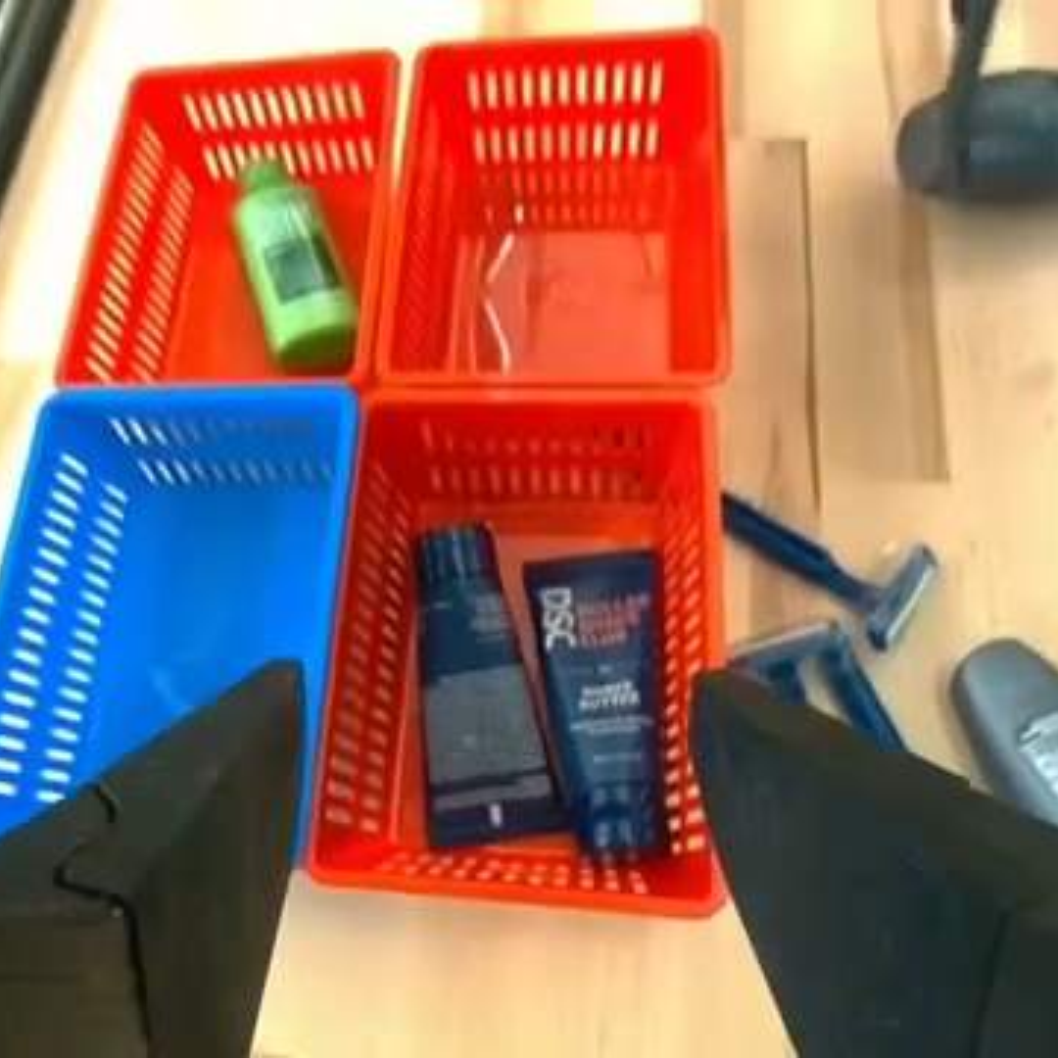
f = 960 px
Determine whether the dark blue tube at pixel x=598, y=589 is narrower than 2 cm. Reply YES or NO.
NO
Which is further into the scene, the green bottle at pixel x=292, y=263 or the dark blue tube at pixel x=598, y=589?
The farther one is the green bottle.
